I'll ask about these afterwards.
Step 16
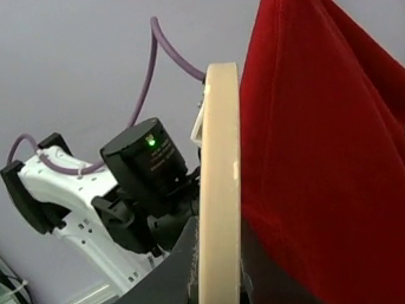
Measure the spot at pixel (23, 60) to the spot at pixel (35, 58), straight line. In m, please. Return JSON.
{"answer_m": 0.020}
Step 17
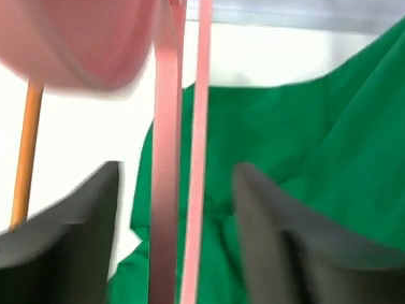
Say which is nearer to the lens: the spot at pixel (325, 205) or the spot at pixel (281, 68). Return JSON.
{"answer": "spot at pixel (325, 205)"}
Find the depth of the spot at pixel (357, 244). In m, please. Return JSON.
{"answer_m": 0.080}
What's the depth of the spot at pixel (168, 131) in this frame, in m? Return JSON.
{"answer_m": 0.120}
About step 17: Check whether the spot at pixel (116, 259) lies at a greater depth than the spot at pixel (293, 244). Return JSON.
{"answer": true}
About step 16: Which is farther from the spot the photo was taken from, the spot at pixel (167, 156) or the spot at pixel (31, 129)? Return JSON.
{"answer": "spot at pixel (31, 129)"}
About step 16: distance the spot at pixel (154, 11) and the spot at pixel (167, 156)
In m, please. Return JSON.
{"answer_m": 0.460}
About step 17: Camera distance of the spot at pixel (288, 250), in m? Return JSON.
{"answer_m": 0.080}
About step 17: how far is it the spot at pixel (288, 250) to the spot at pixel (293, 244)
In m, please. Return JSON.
{"answer_m": 0.002}
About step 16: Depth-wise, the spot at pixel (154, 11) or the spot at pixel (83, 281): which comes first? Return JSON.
{"answer": "spot at pixel (154, 11)"}
